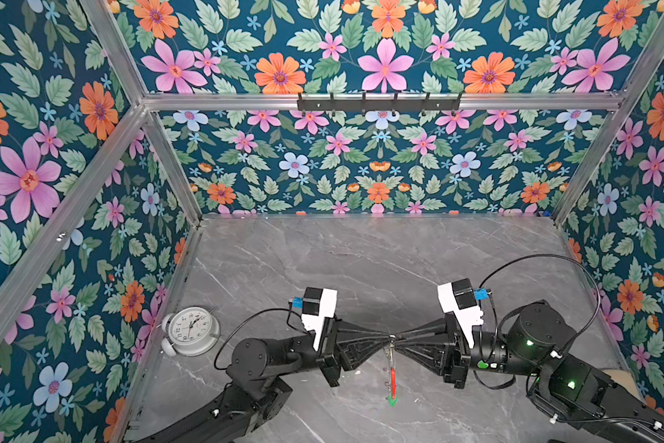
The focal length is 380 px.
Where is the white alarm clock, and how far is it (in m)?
(187, 331), 0.927 m
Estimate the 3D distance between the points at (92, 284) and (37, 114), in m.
0.345
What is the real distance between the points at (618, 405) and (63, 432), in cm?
94.7
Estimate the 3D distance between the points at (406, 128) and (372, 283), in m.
0.436
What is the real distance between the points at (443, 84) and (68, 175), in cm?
84.3
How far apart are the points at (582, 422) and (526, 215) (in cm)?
87.2
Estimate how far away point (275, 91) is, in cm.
94.3
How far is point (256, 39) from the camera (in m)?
0.848
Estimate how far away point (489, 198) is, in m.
1.228
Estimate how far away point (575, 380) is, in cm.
51.0
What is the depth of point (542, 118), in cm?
100.7
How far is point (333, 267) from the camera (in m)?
1.106
